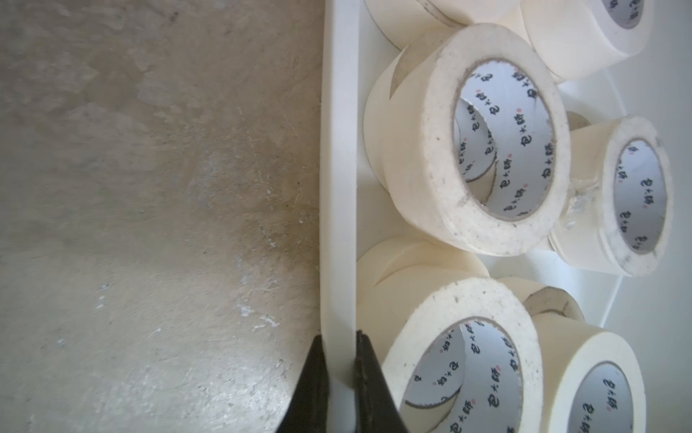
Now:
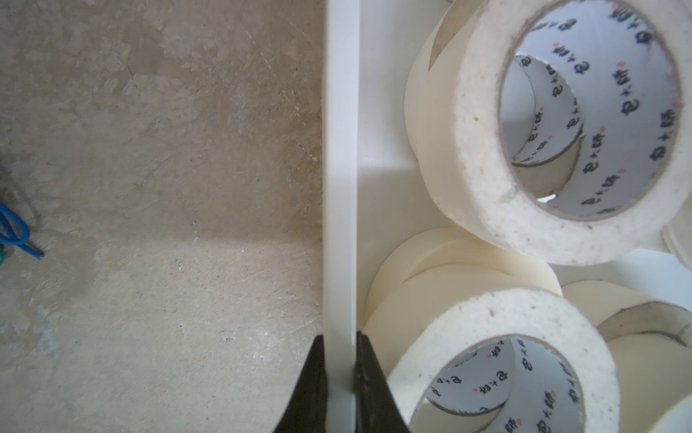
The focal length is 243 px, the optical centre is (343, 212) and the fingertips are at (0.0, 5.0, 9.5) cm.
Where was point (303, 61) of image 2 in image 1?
[286, 151]
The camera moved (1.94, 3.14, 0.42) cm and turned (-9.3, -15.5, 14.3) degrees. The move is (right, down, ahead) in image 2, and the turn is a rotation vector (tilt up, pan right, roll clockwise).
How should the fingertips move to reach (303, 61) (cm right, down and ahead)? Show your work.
In image 1: (286, 151)
Lens distortion: small, but non-square pixels can throw off triangulation
Depth by eye ≈ 15.4 cm
Right of the camera ≈ -2.5 cm
Down from the camera ≈ -9.0 cm
Offset = (right, down, depth) - fingertips = (-2.5, -9.0, 15.4) - (0.0, 5.0, 9.5) = (-2.5, -14.0, 5.9) cm
Is that point where the fingertips would close? no
